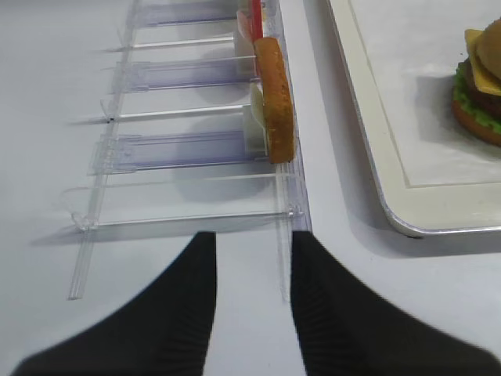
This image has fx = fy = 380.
what sideways move puts the gripper in line with the dark patty at (488, 102)?
0.216 m right
Would the dark patty at (488, 102) remain out ahead of the end effector after it moves 0.54 m forward? Return a boolean.
false
